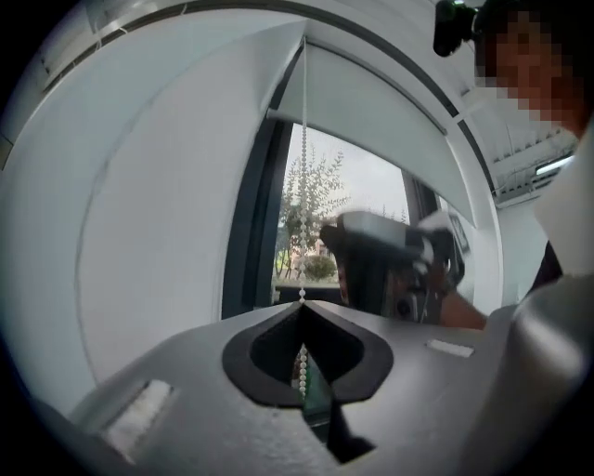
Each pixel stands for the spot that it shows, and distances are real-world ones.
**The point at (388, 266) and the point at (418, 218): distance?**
59 cm

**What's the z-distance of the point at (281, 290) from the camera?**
29 cm

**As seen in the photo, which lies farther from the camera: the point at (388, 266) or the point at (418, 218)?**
the point at (418, 218)

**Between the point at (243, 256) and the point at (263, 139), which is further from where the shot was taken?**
the point at (263, 139)

